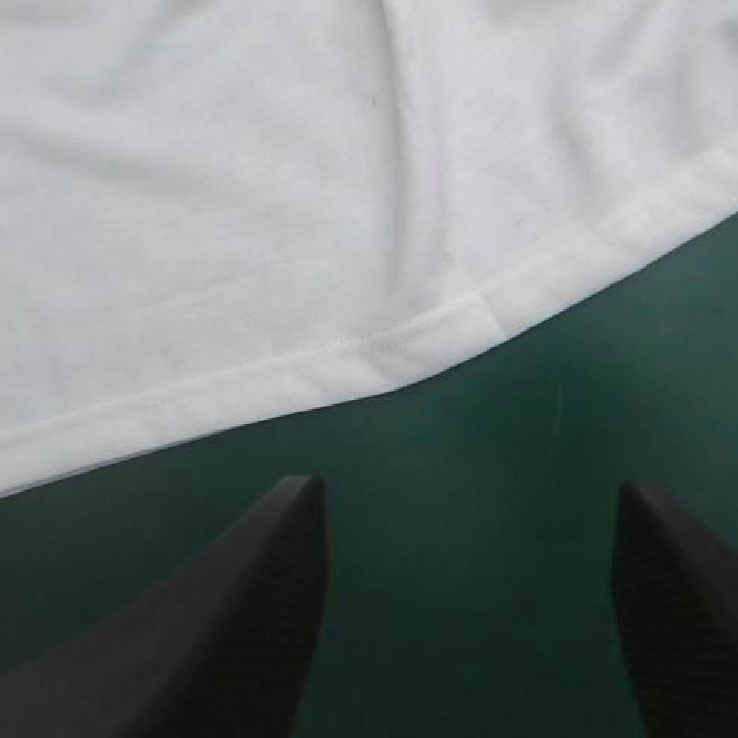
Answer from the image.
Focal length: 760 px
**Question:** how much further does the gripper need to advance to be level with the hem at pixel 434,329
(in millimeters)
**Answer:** 134 millimeters

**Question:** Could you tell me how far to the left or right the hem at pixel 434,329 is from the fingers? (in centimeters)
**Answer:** left by 1.1 centimeters

